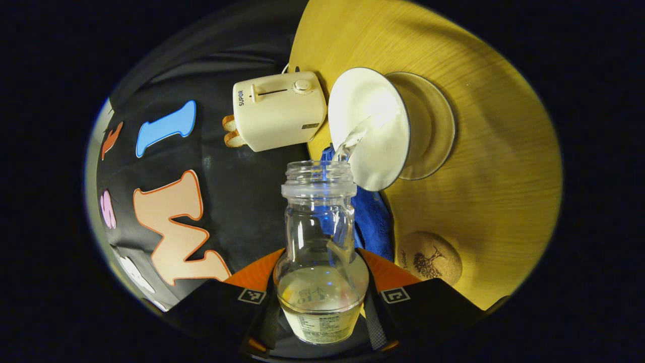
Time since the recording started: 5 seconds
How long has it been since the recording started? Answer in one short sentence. It has been 5 seconds since the recording started.
Is the round cork coaster at (429,257) in front of the spot at (370,227), as seen from the camera? yes
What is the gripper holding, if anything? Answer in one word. Bottle
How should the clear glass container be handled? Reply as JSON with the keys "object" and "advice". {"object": "clear glass container", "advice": "Grip it firmly but gently and keep it upright so it doesn't break or spill."}
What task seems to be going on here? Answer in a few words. Pouring liquid between containers
